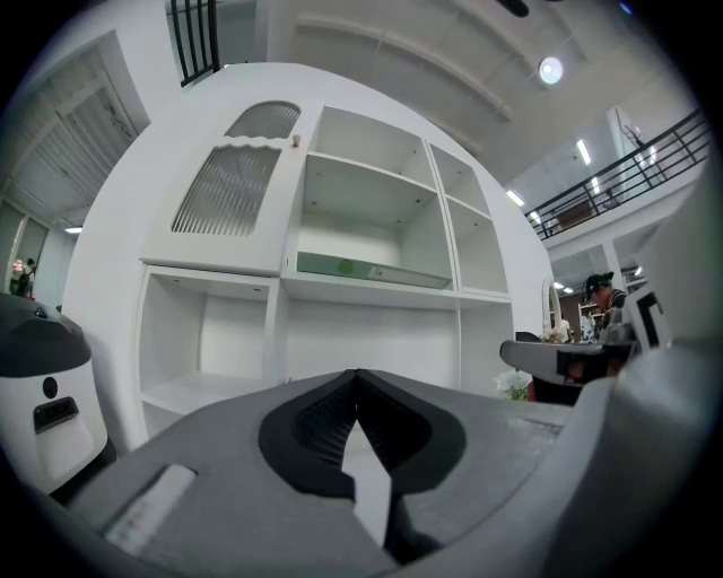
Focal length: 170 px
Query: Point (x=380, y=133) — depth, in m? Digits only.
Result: 0.542
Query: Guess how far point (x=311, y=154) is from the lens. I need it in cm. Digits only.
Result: 35.4
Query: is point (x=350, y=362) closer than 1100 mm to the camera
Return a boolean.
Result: True
